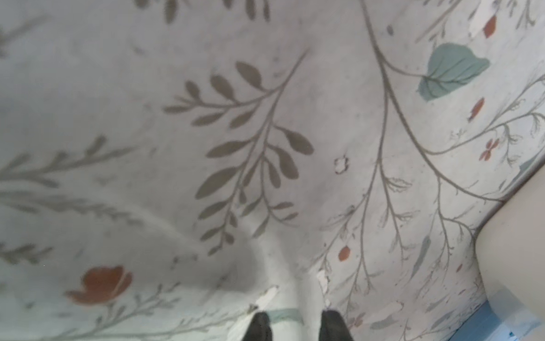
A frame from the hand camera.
Input: what is distance of point (212, 167) to the camera
Output: 73 mm or so.
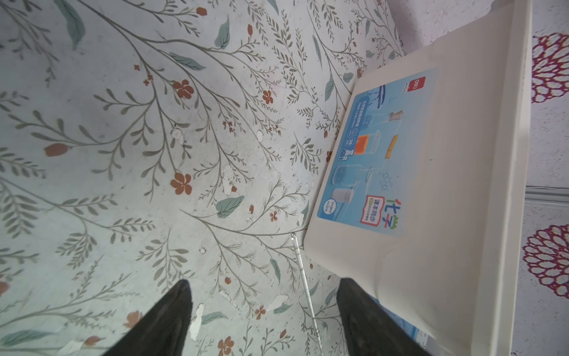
Input: what is distance of point (254, 48) to the camera
Output: 211 mm or so.
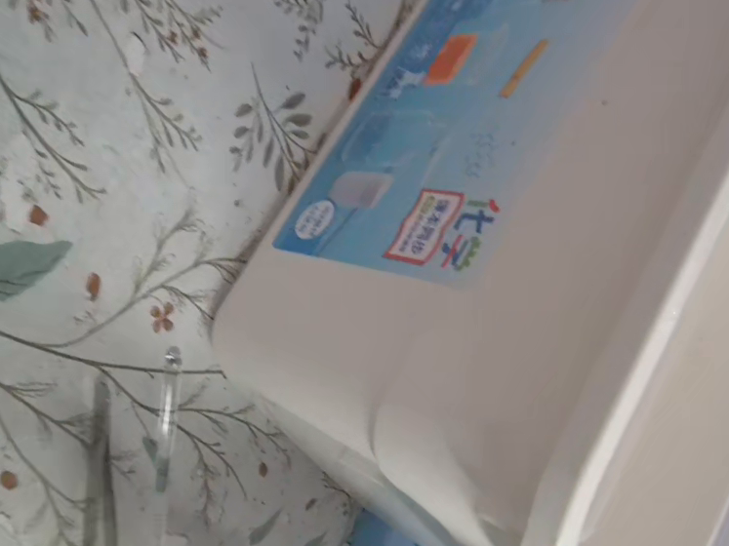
Input: what is distance of point (176, 217) to the camera
Output: 256 mm or so.
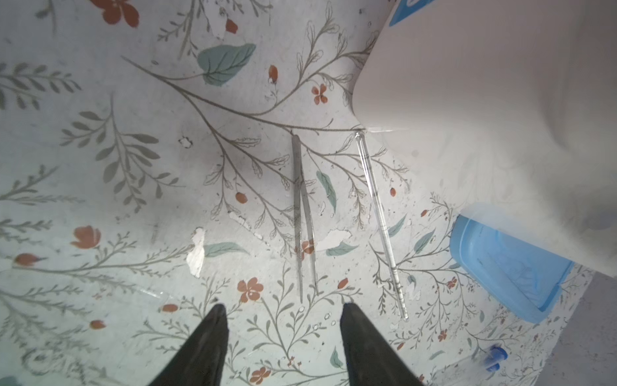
Input: what is distance of point (511, 80) to the camera
Output: 77 mm or so.
